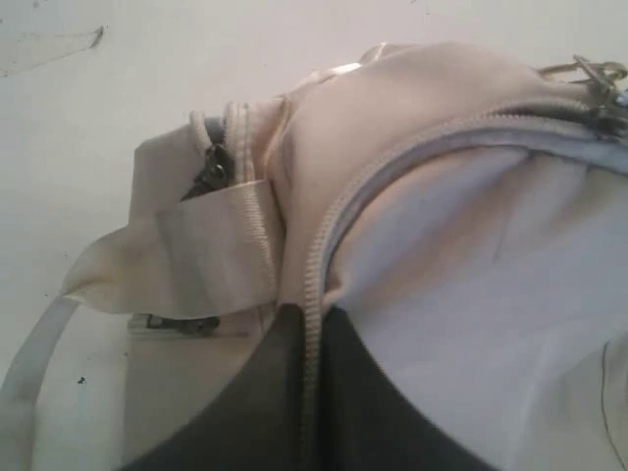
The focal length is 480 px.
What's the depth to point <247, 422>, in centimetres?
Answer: The camera is 7.0 cm from point <247, 422>.
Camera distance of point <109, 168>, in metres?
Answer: 0.283 m.
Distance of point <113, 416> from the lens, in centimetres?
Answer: I'd say 24.6 cm.
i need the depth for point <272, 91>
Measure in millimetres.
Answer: Somewhere near 327 mm.
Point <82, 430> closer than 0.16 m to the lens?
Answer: No
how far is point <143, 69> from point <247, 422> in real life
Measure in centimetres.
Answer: Around 28.4 cm, point to point.
